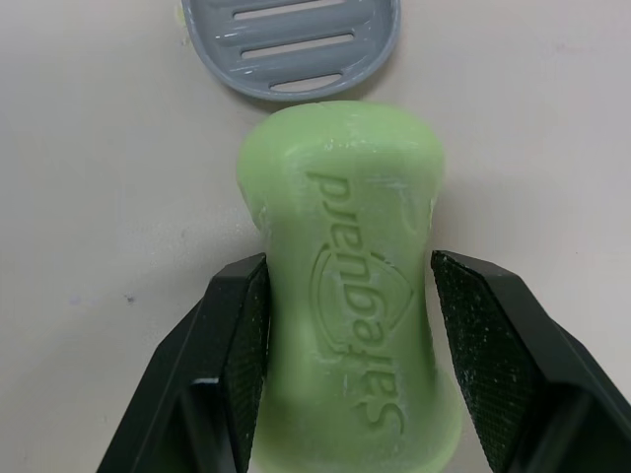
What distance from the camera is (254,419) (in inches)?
3.16

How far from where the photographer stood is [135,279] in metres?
0.106

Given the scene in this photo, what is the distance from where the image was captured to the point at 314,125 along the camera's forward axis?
3.22 inches

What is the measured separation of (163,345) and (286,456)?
0.117ft

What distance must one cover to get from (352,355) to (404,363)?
0.011 metres

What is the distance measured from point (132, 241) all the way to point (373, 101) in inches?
3.17

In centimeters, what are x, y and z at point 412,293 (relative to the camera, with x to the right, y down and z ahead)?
(2.0, 1.2, 8.2)

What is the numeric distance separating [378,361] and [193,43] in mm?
99

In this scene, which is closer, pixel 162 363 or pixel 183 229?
pixel 162 363

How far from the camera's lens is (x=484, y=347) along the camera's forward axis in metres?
0.074

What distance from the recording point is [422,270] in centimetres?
8.5

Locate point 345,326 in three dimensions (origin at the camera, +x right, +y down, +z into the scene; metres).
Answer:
(0.006, 0.018, 0.078)

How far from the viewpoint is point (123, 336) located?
10.4 cm

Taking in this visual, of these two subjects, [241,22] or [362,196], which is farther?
[241,22]

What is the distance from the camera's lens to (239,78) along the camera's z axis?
0.360 ft

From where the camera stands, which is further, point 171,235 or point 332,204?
point 171,235

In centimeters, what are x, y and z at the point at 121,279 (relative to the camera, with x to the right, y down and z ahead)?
(-5.5, 1.1, 10.6)

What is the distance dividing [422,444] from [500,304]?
0.116 ft

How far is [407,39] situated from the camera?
119 mm

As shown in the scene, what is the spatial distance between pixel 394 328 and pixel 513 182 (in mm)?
63

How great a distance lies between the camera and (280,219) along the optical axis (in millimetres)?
81
